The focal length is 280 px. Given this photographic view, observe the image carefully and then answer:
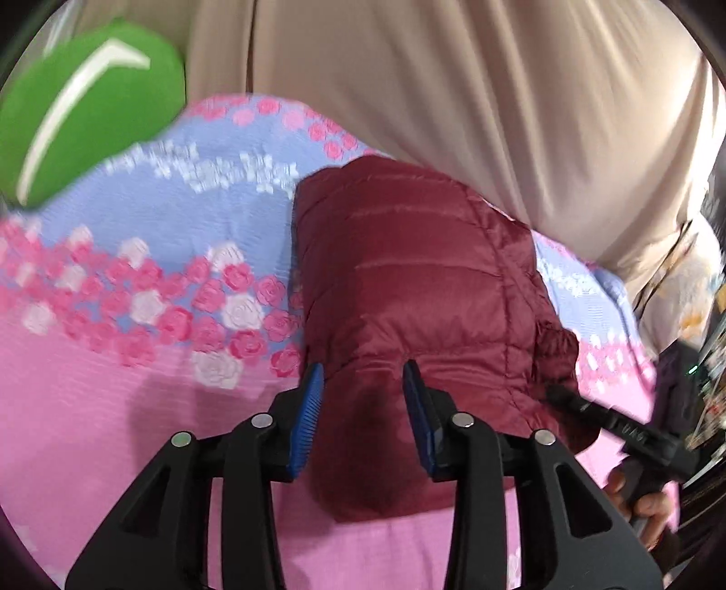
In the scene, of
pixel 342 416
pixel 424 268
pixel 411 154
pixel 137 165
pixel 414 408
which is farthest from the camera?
pixel 411 154

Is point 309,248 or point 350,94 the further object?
point 350,94

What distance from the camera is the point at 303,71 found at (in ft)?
1.041

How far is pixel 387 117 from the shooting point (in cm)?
38.7

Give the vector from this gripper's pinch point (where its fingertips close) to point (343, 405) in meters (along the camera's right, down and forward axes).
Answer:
(-0.009, 0.023, 0.009)

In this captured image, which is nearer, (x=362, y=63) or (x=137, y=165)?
(x=137, y=165)

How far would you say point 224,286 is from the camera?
0.707ft

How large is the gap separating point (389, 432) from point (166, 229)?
0.261 metres

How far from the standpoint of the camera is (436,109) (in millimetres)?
364

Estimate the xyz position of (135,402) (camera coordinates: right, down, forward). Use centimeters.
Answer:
(-15.0, 7.0, 13.0)

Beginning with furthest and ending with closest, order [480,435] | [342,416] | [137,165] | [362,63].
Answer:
[362,63]
[137,165]
[342,416]
[480,435]

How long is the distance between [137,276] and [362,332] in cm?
19.8

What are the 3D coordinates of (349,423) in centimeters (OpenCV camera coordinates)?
(-0.6, 6.5, 13.3)

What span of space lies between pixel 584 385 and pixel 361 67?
1.946 feet

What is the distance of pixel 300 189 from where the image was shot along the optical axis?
0.294 metres

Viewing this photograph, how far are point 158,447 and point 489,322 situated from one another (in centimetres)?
23.5

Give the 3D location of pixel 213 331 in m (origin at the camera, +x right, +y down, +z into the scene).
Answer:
(-0.114, 0.027, 0.194)

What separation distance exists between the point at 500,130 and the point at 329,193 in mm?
349

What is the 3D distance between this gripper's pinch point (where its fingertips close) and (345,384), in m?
0.020

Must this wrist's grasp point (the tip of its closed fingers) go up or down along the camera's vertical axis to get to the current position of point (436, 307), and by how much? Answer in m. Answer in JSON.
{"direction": "up", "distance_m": 0.028}

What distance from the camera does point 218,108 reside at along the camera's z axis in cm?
28.6

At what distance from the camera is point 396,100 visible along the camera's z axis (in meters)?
0.360

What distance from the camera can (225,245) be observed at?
0.237 metres

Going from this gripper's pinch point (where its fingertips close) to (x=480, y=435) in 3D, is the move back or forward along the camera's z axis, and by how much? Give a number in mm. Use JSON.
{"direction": "back", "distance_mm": 63}

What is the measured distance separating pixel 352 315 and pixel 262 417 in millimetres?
95

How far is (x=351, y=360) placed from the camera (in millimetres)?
152

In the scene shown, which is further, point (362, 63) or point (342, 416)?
point (362, 63)
